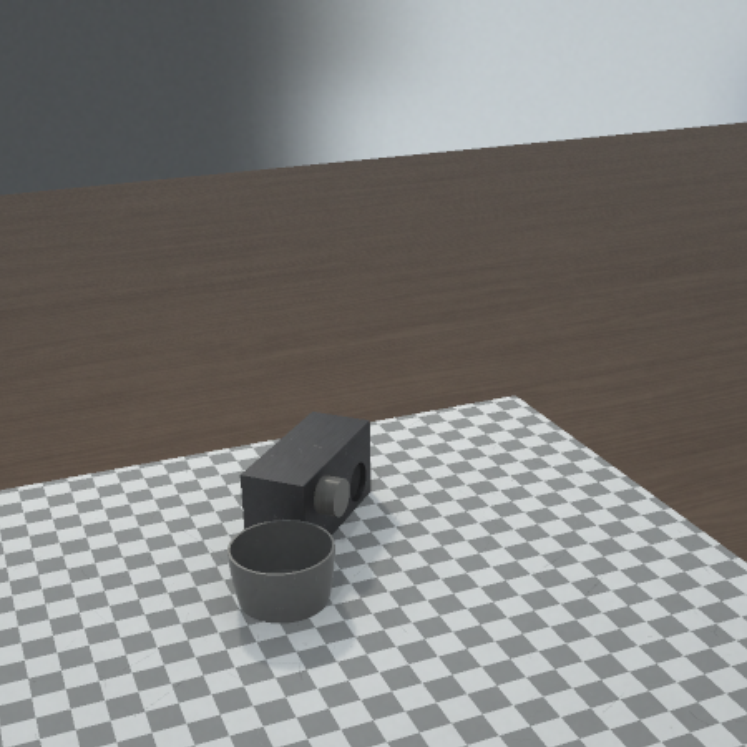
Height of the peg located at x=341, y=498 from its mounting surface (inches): 0.7 inches
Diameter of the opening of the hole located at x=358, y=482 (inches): 1.4 inches
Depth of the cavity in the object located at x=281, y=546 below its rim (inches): 1.6 inches
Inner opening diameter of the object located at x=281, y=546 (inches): 2.9 inches
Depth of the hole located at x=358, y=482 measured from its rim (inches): 0.2 inches
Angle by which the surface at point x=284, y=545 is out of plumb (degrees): 6 degrees
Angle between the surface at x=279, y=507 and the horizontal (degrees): 90 degrees
